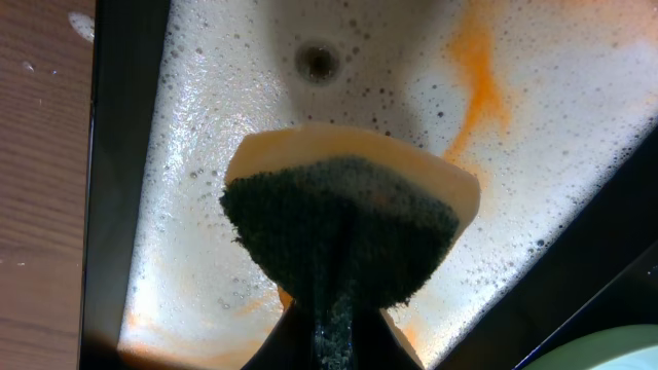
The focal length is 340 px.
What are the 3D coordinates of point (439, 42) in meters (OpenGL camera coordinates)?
(0.036, 0.048, -0.112)

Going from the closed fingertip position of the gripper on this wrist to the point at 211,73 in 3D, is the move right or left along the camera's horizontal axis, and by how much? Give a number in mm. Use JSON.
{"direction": "left", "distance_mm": 40}

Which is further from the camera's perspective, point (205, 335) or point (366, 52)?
point (205, 335)

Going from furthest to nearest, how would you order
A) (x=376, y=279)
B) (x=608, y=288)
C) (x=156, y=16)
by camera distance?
(x=608, y=288) > (x=156, y=16) > (x=376, y=279)

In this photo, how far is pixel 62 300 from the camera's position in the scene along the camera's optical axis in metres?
0.186

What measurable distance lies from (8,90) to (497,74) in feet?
0.603

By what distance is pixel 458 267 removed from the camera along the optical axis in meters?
0.160

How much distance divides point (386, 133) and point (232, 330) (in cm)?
13.7

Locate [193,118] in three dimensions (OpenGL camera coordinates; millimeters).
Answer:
(-51, 25, -123)

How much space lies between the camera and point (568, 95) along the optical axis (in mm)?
121

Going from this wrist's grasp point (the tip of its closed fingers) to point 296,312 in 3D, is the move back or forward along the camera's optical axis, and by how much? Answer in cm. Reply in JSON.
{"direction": "back", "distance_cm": 2.1}

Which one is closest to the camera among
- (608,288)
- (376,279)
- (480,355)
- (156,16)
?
(376,279)

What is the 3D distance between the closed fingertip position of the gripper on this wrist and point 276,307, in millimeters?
90

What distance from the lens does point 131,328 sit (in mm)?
181

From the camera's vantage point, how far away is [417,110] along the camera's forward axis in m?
0.123

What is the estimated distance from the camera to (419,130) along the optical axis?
0.127 metres

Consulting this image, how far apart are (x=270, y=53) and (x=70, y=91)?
0.083 metres

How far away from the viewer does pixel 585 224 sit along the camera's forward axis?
142 millimetres

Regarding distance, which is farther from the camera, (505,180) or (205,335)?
(205,335)

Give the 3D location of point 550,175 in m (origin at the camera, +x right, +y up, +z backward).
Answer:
(0.090, 0.004, -0.136)

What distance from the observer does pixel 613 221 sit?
134 millimetres

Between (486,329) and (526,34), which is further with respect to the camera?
(486,329)

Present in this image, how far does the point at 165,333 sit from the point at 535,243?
197 millimetres

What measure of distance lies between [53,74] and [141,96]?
0.046 m

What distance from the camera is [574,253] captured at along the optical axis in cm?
14.3

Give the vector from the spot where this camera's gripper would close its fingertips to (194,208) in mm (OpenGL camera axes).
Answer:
(-58, 24, -48)

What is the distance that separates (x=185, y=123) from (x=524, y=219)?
0.146 m
